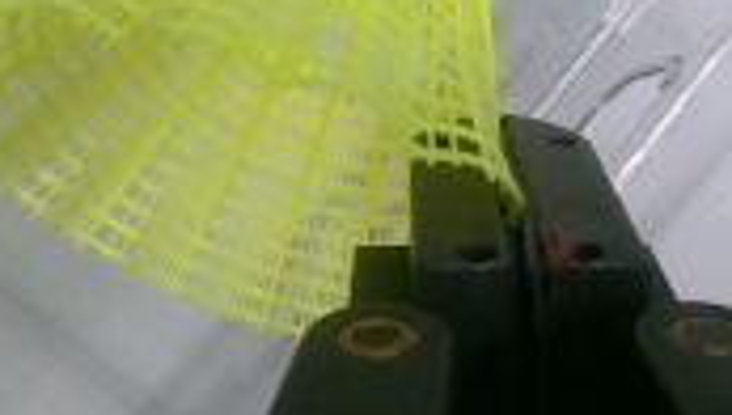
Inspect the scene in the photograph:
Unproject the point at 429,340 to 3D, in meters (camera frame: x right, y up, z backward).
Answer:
(0.006, -0.011, -0.078)

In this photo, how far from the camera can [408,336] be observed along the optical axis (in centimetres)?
7.9

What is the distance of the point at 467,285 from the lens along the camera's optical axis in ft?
0.278

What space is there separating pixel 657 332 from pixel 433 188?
3.2 cm

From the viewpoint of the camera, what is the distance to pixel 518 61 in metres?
0.216

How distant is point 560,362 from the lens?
8.3 centimetres

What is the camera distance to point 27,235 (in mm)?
205

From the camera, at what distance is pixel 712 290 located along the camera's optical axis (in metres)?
0.224

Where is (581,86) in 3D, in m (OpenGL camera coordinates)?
(0.052, 0.029, -0.218)

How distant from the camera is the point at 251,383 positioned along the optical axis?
0.694ft

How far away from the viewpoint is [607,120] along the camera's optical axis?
219 mm

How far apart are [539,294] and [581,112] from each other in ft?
0.465

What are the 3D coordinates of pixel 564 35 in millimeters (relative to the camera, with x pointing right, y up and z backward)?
(48, 41, -217)

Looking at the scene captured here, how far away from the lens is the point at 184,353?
209mm
